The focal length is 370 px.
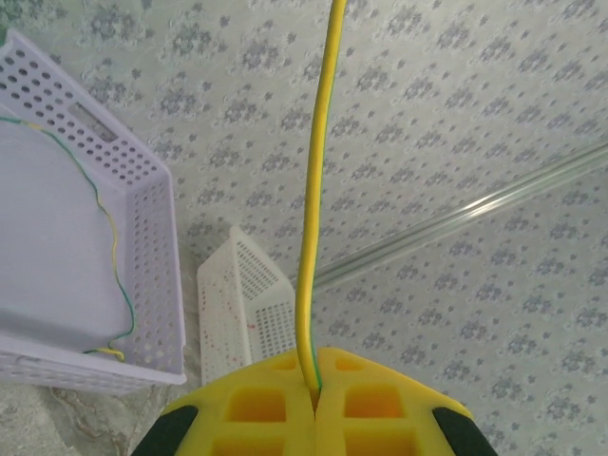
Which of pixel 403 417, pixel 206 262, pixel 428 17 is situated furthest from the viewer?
pixel 206 262

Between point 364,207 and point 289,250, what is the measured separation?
7.46 inches

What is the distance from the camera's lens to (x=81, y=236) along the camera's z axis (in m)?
0.46

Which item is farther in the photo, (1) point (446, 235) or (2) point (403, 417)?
(1) point (446, 235)

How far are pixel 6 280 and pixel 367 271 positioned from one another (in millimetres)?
700

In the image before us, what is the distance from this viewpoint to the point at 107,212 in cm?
51.5

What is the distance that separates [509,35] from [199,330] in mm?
667

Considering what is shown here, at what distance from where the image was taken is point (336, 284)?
91.0cm

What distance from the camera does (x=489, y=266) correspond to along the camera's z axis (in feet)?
2.60

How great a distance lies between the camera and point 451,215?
864 mm

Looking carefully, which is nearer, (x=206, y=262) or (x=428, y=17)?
(x=428, y=17)

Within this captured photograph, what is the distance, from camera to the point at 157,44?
1.468ft

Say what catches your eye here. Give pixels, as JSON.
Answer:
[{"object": "yellow cable", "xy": [318, 190]}, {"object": "green-yellow wire", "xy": [114, 256]}]

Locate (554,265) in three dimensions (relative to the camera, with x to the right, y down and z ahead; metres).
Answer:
(0.497, 0.075, 0.746)

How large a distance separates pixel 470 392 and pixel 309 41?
25.96 inches

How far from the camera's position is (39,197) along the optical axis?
0.42 metres

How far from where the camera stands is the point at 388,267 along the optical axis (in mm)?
884

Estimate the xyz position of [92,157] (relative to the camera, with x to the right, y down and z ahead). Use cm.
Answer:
(-30.2, -10.0, 51.7)
